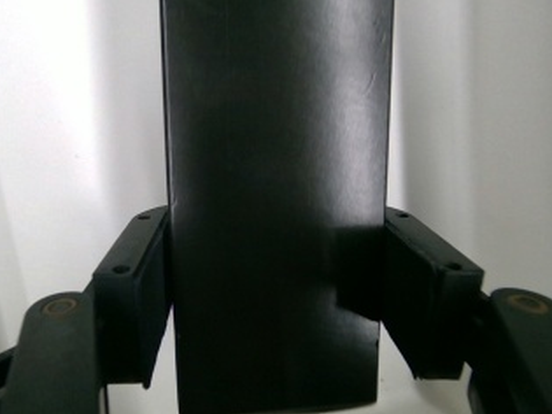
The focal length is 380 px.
Prompt: If you measured straight from the black box at pixel <279, 155> to pixel <316, 321> with a ruler, what would you get? A rough figure will do.
Response: 36 millimetres

Prompt: Can you measure pixel <375, 157> to pixel <223, 262>? A rough figure will do.
Response: 39 millimetres

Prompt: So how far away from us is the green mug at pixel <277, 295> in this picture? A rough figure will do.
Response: can't see any green mug

Prompt: How much more depth does pixel <2, 300> have than pixel <277, 135>? A rough figure will do.
Response: 47 millimetres

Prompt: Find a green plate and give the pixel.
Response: not in this picture

